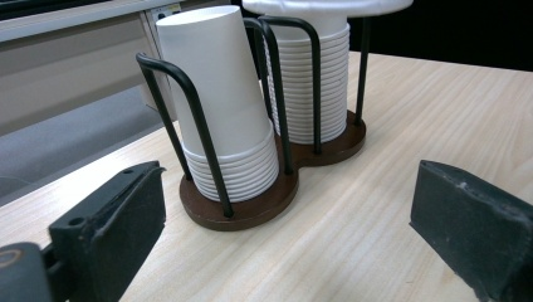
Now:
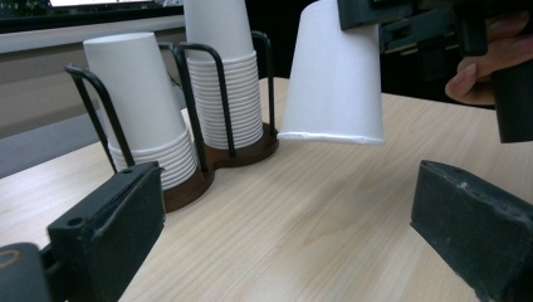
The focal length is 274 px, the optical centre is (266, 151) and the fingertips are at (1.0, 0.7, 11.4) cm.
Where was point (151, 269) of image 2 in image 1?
out of view
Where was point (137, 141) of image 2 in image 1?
[223, 146]
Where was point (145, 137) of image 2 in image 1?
[231, 141]
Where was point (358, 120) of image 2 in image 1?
out of view
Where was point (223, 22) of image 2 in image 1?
out of view
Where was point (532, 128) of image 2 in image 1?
out of view
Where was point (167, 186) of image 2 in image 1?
[250, 195]
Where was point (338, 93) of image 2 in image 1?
out of view
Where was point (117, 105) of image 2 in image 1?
[204, 104]
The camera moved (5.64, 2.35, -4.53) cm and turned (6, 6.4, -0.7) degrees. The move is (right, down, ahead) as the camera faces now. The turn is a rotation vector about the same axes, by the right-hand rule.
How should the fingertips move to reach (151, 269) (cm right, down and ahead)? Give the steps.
Match in image 1: out of view, so can't triangulate
Estimated depth ≈ 19.2 cm
Right of the camera ≈ -8.2 cm
Down from the camera ≈ 8.4 cm
From the fingertips = (right, down, depth) - fingertips = (-8.2, 8.4, 19.2) - (1.0, 0.7, 11.4) = (-9.2, 7.7, 7.8) cm
Between the fingers? no
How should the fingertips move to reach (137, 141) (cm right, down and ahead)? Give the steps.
Match in image 1: (223, 146)
Lens distortion: small
Without the rotation = (223, 146) rotated by (-6, -6.4, 0.7) degrees = (191, 174)
Parallax in x = 191 - 137 = 54 px
Pixels from centre = 191 - 266 = -75 px
Depth = (focal length * move right - pixels from centre * move ahead) / parallax = (274 * 5.64 - (-75) * (-4.53)) / 54 = (1545.36 - 339.75) / 54 = 1205.61 / 54 = 22.3 cm
Right of the camera = (x - centre x) * depth / focal length = (137 - 266) * 22.3 / 274 = -10.5 cm
Down from the camera = (y - centre y) * depth / focal length = (141 - 151) * 22.3 / 274 = -0.8 cm
From the fingertips = (right, down, depth) - fingertips = (-10.5, -0.8, 22.3) - (1.0, 0.7, 11.4) = (-11.5, -1.5, 10.9) cm
Between the fingers? no
